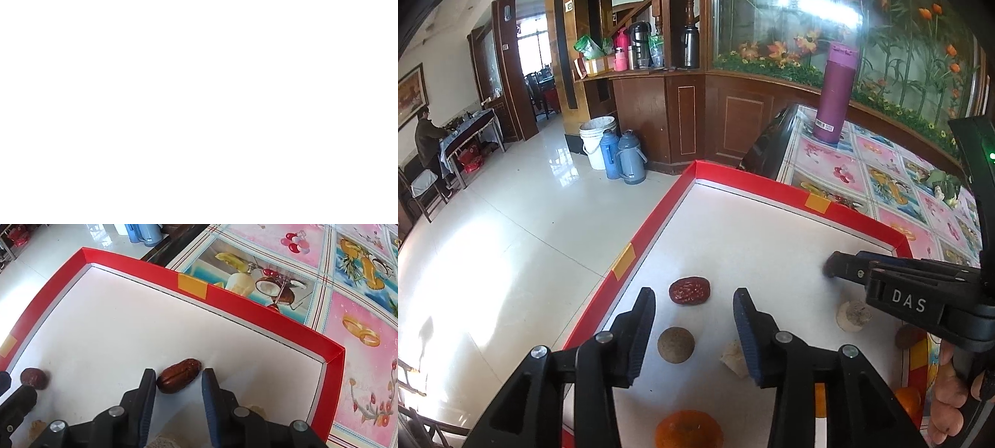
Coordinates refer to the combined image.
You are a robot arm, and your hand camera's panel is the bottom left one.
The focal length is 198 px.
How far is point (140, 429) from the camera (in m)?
0.068
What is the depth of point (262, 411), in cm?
11.2
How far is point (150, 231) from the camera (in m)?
1.367
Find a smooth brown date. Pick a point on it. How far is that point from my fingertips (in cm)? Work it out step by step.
Where the fingertips would meet: pixel (179, 380), depth ≈ 12.9 cm
Smooth brown date: pixel (179, 376), depth ≈ 12.1 cm
Forward = object depth − fingertip depth = 12.1 − 12.9 = -0.8 cm
Right of the fingertips ≈ 0.0 cm
Down from the fingertips ≈ -0.5 cm
Straight-line distance = √(forward² + right² + down²) = √((-0.8)² + 0.0² + (-0.5)²) = 0.9 cm
